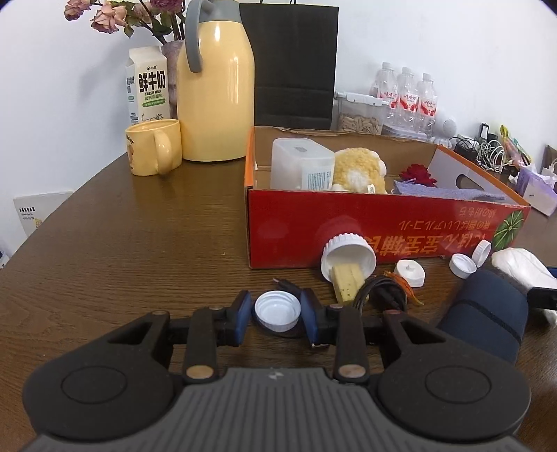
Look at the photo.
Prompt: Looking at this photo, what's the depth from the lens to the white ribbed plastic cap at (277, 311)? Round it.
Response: about 6 inches

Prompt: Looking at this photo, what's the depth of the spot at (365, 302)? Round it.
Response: about 7 inches

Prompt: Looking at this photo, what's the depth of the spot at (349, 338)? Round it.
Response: about 3 inches

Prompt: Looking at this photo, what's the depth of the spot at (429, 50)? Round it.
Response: about 20 inches

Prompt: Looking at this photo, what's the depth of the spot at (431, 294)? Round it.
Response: about 7 inches

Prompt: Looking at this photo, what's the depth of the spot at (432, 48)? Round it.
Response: about 20 inches

